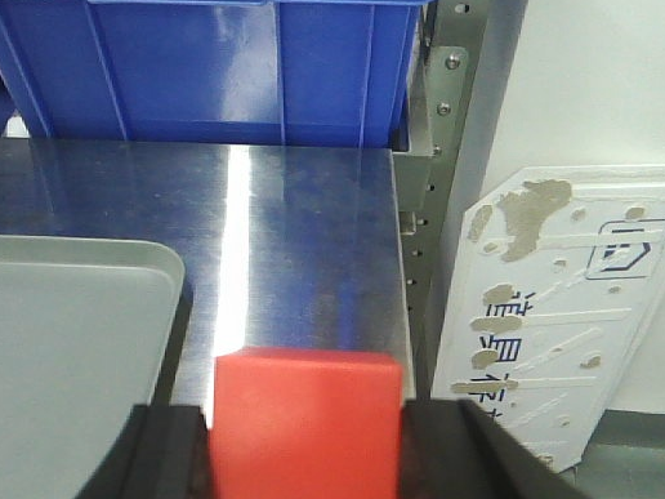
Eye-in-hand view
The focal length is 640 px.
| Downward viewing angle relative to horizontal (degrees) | 41 deg |
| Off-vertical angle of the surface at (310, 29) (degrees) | 9 deg |
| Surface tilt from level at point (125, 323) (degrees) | 1 deg |
